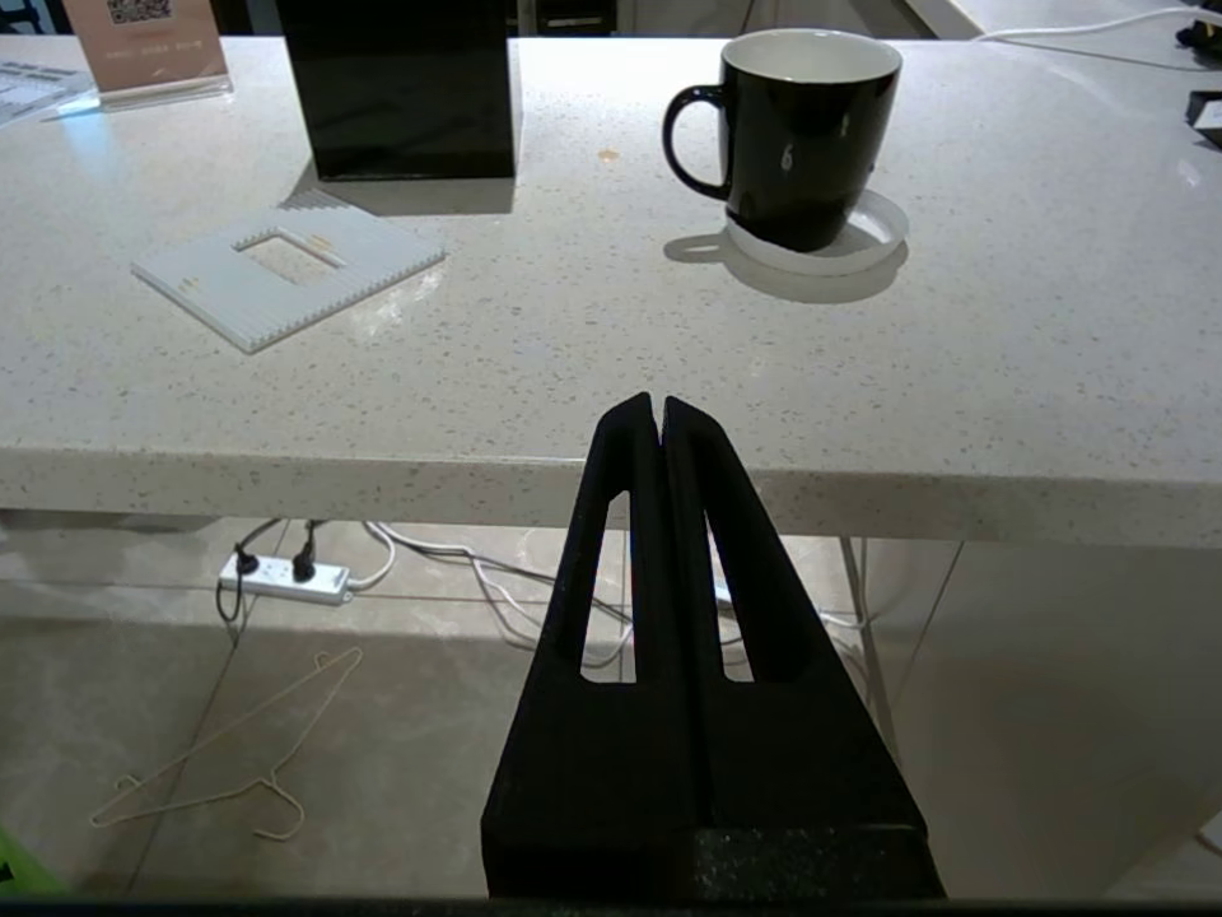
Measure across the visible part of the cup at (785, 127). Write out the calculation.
Physical size ≈ 11.0 cm
Opposite edges: (681, 91), (874, 159)
Size in the image = √((874 - 681)² + (159 - 91)²) = 205 px
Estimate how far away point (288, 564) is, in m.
1.394
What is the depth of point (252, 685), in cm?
127.4
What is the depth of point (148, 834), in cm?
112.4
